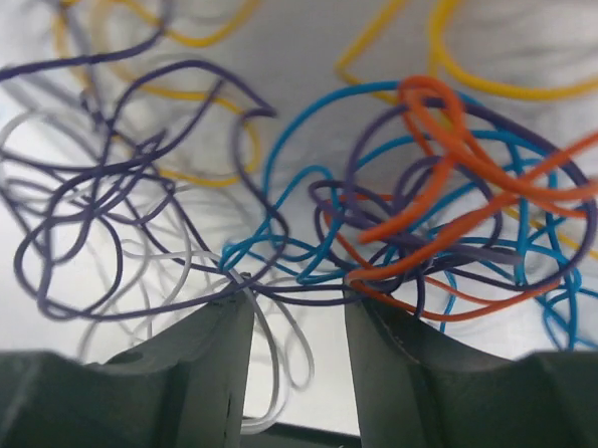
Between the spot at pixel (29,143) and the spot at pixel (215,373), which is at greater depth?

spot at pixel (29,143)

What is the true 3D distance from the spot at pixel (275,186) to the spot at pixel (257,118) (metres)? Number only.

0.030

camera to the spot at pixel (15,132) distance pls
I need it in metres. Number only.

0.173

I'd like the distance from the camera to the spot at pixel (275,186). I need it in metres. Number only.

0.158

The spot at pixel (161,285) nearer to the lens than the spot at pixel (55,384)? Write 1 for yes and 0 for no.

0

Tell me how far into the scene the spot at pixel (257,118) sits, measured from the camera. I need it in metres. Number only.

0.138

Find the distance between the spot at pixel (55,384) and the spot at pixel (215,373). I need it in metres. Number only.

0.047

